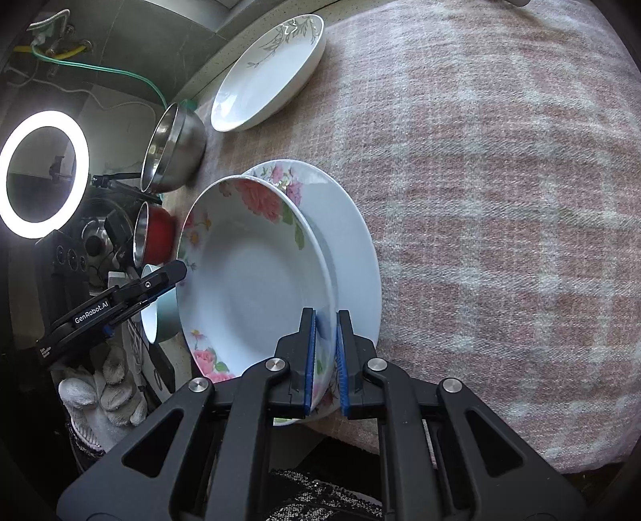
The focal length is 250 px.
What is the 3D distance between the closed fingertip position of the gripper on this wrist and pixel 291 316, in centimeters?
3.9

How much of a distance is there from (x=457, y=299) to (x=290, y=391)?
102mm

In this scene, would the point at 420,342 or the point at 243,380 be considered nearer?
the point at 243,380

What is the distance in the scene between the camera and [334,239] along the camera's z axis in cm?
13.1

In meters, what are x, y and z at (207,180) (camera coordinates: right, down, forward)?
(-0.153, -0.097, 0.296)

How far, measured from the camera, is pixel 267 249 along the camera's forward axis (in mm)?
178

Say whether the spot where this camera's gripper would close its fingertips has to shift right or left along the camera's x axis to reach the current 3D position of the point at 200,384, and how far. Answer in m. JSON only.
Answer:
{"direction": "left", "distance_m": 0.040}

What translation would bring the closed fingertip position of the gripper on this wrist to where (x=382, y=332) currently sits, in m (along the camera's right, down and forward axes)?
(0.037, 0.013, 0.016)

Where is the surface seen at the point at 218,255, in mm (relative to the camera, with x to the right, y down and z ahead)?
(-92, 2, 209)

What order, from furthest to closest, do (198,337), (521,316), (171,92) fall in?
(171,92) > (198,337) > (521,316)

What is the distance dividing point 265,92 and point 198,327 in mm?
268

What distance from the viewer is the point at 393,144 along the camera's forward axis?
14.9cm

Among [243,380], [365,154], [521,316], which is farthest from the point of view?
[365,154]

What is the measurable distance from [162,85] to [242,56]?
41.2cm

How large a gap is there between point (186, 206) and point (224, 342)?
23.5cm

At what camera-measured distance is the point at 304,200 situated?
14.9 cm

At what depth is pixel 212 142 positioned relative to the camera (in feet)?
1.00

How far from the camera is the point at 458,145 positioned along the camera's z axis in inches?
4.86

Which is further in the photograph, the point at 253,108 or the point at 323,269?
the point at 253,108

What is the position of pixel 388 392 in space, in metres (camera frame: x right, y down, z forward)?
(0.020, 0.042, 0.064)

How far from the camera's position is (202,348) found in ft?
0.64

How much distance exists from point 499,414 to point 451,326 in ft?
0.23

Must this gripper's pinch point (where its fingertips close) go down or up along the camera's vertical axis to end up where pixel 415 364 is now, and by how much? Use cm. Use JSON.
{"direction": "down", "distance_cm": 3.1}

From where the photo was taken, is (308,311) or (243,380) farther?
(308,311)

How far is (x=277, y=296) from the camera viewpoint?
0.568ft

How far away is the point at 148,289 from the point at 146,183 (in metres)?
0.24

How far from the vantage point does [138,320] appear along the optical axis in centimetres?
55.0
